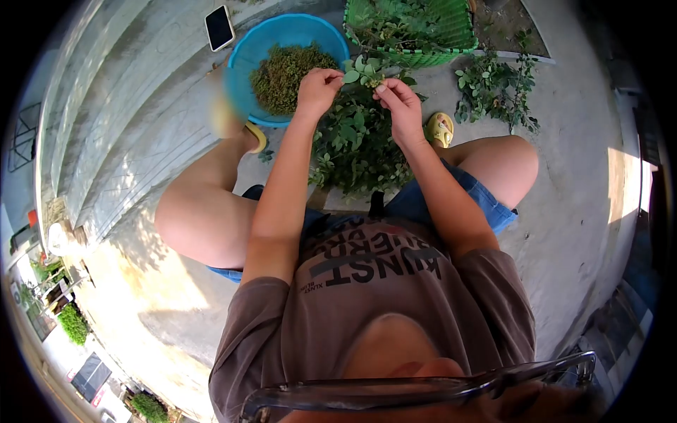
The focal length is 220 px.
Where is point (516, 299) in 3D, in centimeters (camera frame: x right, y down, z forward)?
(21.9, 9.5, 17.8)

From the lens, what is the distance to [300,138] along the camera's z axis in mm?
316

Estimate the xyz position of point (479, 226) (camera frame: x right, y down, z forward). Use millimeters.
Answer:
(240, 9, 301)

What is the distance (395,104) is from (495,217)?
27.1cm

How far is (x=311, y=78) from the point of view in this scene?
308 mm

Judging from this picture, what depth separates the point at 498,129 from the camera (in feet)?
2.200

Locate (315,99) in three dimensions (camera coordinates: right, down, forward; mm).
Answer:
(-29, -192, 306)

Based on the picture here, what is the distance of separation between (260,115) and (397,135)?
0.435 metres

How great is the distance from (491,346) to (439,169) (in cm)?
27.5

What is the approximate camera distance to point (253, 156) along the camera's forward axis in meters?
0.793

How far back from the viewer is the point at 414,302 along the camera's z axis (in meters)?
0.215

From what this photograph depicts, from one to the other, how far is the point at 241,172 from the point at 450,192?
0.824 meters

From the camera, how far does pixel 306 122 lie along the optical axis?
310 mm

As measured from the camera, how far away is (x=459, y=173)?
0.372 meters

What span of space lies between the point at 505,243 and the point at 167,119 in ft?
5.667

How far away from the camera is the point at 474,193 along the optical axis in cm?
33.8

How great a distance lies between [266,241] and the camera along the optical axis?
30.6 centimetres
